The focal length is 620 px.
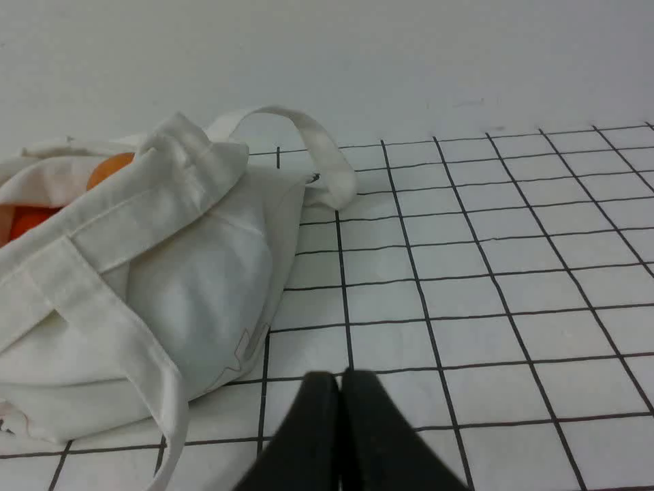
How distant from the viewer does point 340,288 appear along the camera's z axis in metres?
0.39

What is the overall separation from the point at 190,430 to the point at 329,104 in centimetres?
33.3

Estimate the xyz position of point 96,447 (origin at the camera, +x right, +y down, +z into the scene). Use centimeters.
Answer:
(-11.4, 9.9, 30.1)

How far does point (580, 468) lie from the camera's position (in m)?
0.29

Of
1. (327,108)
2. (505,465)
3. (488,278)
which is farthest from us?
(327,108)

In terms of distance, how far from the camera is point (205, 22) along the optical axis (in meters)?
0.50

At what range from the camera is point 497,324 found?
0.37 metres

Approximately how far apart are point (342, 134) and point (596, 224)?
0.762 ft

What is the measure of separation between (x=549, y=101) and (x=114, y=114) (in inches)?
15.34

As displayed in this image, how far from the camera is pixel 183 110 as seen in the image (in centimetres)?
54.7

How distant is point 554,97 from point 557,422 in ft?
1.12

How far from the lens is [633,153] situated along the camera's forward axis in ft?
1.76

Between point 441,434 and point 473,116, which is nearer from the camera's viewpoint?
point 441,434

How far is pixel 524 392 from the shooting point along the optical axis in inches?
12.90

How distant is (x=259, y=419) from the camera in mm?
318

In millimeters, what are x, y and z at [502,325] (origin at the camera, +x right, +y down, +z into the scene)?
(103, 47, 367)

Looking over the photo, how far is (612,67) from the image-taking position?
1.783 feet

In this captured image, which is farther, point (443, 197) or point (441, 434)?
point (443, 197)

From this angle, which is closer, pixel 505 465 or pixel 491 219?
pixel 505 465

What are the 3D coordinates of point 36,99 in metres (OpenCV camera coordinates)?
(-0.255, -0.128, 0.537)

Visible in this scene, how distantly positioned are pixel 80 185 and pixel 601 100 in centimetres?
44.7

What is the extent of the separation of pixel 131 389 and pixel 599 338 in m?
0.26

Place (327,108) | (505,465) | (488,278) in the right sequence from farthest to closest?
1. (327,108)
2. (488,278)
3. (505,465)
